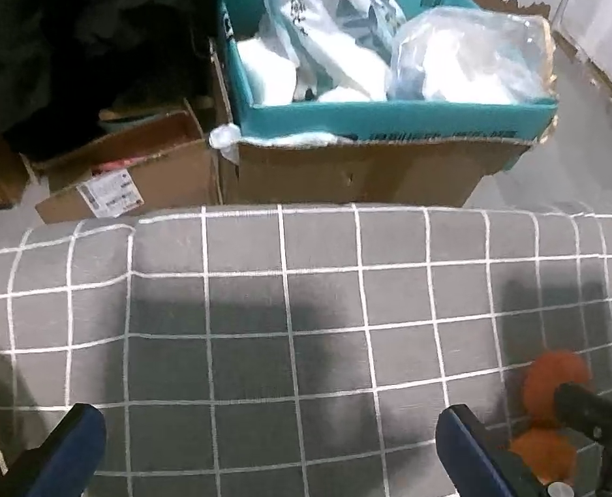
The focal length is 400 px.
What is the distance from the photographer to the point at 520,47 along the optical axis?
1.111 ft

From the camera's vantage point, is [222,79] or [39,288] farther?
[222,79]

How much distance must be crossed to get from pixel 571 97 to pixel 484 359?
4.433ft

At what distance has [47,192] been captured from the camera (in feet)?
2.179

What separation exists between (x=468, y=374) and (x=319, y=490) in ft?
0.341

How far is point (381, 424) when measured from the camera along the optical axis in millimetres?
185

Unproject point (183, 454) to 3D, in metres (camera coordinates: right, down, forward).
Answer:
(-0.053, 0.090, 0.154)

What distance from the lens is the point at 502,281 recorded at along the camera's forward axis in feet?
0.740

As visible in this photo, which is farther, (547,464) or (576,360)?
(576,360)

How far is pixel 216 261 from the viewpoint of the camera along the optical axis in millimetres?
203

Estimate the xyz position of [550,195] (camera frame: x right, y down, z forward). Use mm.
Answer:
(588, -140, 826)

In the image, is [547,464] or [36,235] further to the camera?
[36,235]

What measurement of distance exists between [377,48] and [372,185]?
0.149 m

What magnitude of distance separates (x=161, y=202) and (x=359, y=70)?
0.355 m

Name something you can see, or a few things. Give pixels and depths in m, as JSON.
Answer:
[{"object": "cloth-covered table", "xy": [272, 321], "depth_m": 0.198}, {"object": "teal-lined cardboard box", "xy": [376, 132], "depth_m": 0.353}]

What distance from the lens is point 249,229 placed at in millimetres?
210

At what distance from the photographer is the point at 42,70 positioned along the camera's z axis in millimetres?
330

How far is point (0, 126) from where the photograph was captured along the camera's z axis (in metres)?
0.325
